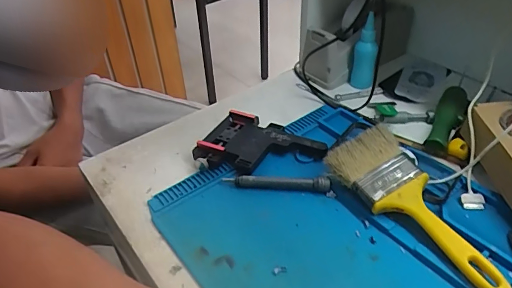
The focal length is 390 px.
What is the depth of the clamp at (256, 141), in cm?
51.3
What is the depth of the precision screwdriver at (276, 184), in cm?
47.2
